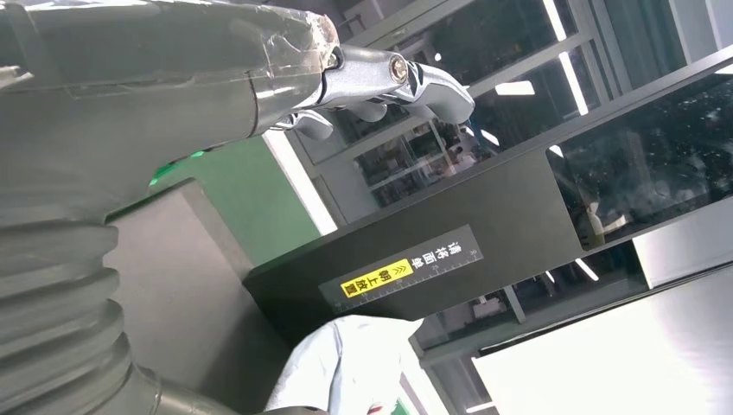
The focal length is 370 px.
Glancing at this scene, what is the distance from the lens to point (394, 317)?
47.1 cm
